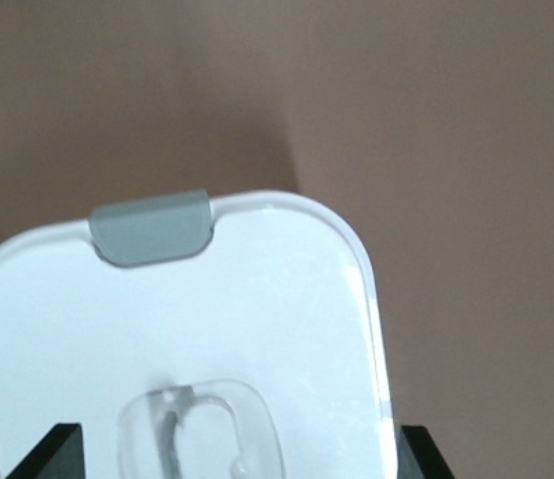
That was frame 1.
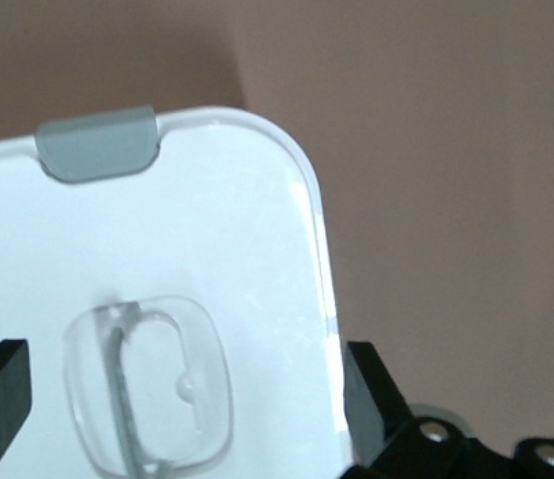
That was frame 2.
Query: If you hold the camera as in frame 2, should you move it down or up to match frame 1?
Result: up
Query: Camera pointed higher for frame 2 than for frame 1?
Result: no
